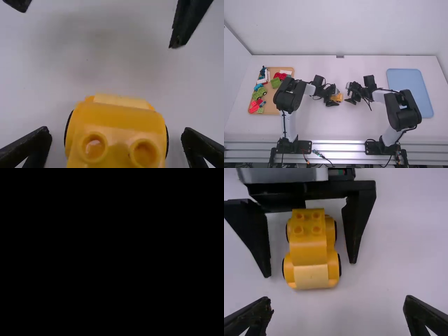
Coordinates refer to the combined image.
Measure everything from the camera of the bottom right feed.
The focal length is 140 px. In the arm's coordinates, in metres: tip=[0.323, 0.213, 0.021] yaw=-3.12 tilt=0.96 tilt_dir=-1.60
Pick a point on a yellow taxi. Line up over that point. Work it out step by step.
Yellow taxi: pixel (308, 251)
Going straight down, the gripper lands at: (333, 313)
Gap right in the image ~ -0.025 m
Gap up in the image ~ 0.047 m
Image right, in the arm's axes = (cos(yaw), sin(yaw)) = (cos(-3.12), sin(-3.12)) = (-1.000, -0.022)
Image up, in the arm's axes = (-sin(yaw), cos(yaw)) = (0.022, -1.000)
Move = gap right * image right + gap up * image up = -0.025 * (-1.000, -0.022) + 0.047 * (0.022, -1.000) = (0.026, -0.046) m
Goal = tip + move = (0.323, 0.213) + (0.026, -0.046) = (0.349, 0.167) m
Distance to move = sqrt(0.026**2 + (-0.046)**2) = 0.053 m
Lined up before moving (within 0.02 m)? 0.053 >= 0.02, so no
